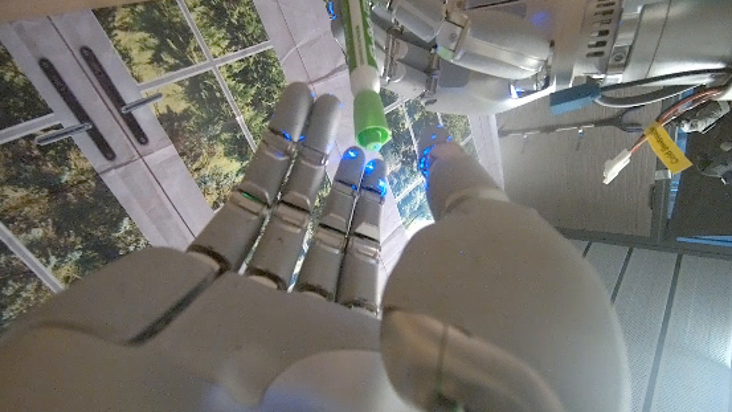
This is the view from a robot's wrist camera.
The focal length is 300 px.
The additional distance from the camera to point (236, 143), beyond point (93, 138), is 12.3cm.
Looking at point (681, 285) and point (692, 355), the one further back is point (681, 285).
From the viewpoint of this photo, point (266, 56) is 54.2cm away.
The z-distance from the camera to point (698, 294) is 135.6cm.
Between point (681, 285) and point (236, 143), the distance is 194.7cm.
The estimated distance from point (698, 294) to point (54, 119) is 216.4cm.
